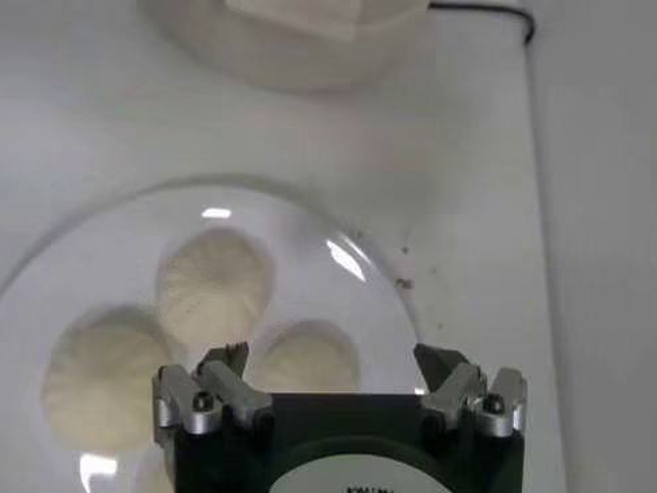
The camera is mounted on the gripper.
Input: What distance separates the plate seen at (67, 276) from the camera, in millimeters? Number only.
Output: 293
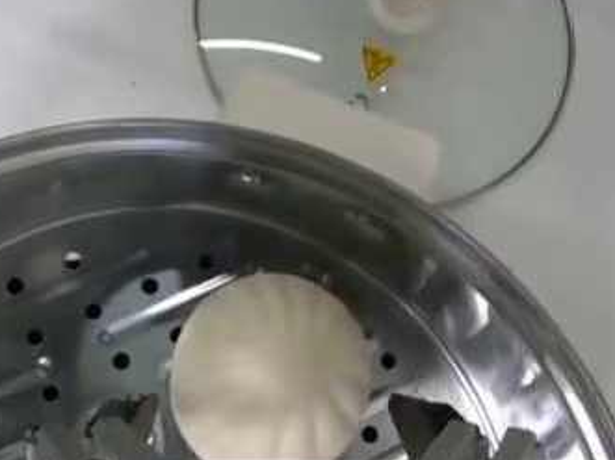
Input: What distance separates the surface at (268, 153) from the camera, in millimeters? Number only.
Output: 194
